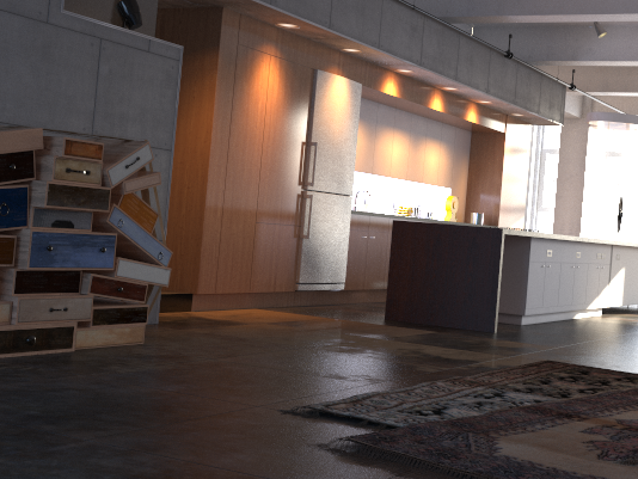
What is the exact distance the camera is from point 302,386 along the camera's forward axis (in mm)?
5658

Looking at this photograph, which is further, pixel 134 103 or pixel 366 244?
pixel 366 244

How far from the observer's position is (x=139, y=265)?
693 cm

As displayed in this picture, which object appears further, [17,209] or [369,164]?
[369,164]

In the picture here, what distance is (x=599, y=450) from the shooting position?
4274 mm

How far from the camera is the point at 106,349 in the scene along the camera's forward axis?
6.59 m

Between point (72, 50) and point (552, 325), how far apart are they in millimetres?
5974

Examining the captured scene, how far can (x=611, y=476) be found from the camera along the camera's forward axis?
3822 millimetres

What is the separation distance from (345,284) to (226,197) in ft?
8.12

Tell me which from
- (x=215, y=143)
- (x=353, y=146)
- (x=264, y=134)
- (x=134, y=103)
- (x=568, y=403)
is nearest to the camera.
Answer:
(x=568, y=403)

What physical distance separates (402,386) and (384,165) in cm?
775

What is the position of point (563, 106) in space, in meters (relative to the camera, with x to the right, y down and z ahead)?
(3.80, -2.06, 16.15)

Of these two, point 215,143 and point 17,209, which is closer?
point 17,209

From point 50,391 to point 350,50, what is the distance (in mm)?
6847

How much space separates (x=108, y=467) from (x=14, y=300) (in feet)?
8.80

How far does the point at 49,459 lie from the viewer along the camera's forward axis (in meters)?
3.68

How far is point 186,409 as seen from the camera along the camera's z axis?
4775 millimetres

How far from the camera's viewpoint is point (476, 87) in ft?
43.2

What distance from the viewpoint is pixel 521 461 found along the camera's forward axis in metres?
3.97

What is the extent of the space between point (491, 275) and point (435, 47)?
3.52 m

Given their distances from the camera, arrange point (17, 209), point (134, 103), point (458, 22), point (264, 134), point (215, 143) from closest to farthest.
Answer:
1. point (17, 209)
2. point (134, 103)
3. point (215, 143)
4. point (264, 134)
5. point (458, 22)

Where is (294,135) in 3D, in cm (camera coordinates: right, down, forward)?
(-24, -104, 1060)

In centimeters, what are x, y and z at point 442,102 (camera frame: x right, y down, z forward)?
(159, -177, 1352)
